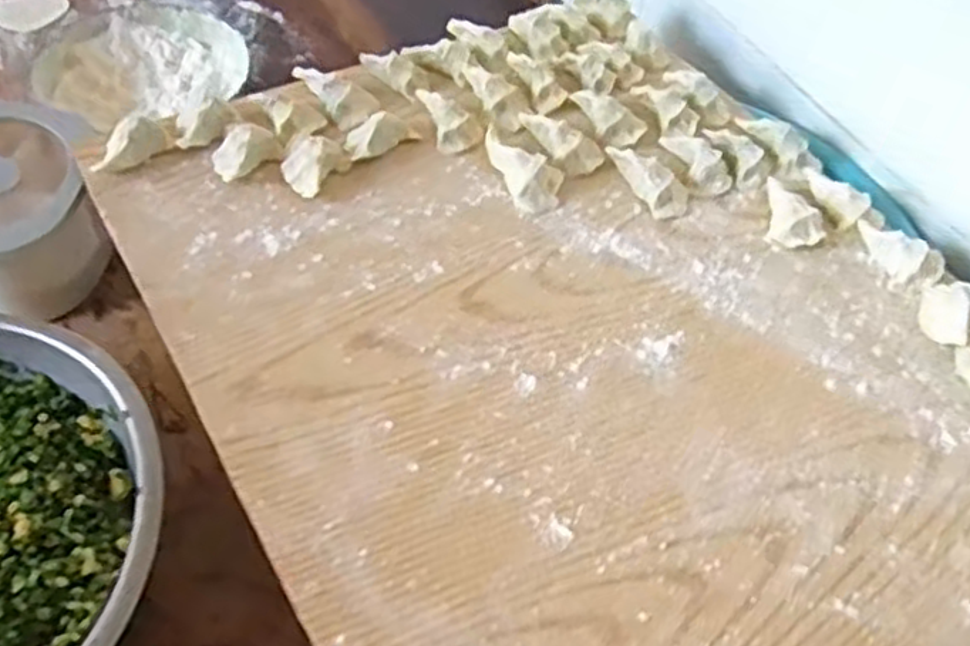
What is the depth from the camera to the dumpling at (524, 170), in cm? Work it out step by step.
Opposite edges: (485, 133), (555, 206)
True size parallel to the image plane ~ 6.8 cm
Size in pixels = sqrt((555 - 485)**2 + (206 - 133)**2) = 101 px
Focal length ~ 910 px
Distance = focal length * true size / size in pixels = 910 * 6.8 / 101 = 61.3 cm
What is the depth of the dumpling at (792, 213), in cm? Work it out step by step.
Opposite edges: (782, 182), (782, 248)
True size parallel to the image plane ~ 4.4 cm
Size in pixels = 248 - 182 = 66 px
Distance = focal length * true size / size in pixels = 910 * 4.4 / 66 = 60.7 cm
